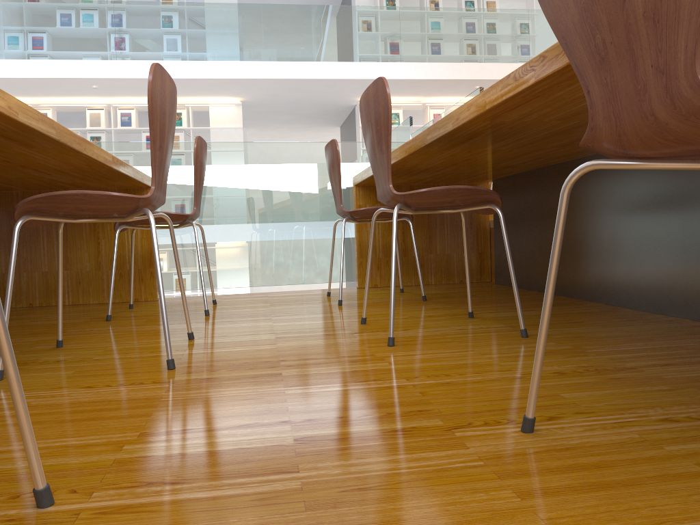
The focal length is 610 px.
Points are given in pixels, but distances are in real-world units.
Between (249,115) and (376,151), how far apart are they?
869 cm

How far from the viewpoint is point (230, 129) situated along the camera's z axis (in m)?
8.86

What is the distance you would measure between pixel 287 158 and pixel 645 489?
279 centimetres

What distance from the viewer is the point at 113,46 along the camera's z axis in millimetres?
7543

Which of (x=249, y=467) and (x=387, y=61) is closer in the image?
(x=249, y=467)

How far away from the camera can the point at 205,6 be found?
7690 millimetres

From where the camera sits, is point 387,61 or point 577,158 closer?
point 577,158

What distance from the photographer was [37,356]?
157 cm

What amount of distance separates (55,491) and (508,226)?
2.65m

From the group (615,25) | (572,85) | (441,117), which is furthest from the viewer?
(441,117)

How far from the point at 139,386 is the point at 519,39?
8.33 metres

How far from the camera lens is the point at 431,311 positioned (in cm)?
220

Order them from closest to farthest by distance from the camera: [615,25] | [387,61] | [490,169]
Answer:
1. [615,25]
2. [490,169]
3. [387,61]

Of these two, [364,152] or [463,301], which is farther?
[364,152]

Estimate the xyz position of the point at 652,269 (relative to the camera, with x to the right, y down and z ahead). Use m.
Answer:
(0.97, 0.02, 1.95)

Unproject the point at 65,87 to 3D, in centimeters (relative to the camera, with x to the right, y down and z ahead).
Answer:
(-368, -226, 783)

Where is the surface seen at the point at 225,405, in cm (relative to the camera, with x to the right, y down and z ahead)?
(-21, 25, 104)

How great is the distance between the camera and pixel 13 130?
4.65 ft

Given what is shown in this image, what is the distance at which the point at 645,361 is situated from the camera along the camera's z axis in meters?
1.26

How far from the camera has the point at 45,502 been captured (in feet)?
2.15

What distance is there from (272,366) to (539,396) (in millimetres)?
592

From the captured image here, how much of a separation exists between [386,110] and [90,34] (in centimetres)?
723

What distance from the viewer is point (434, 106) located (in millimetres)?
9427
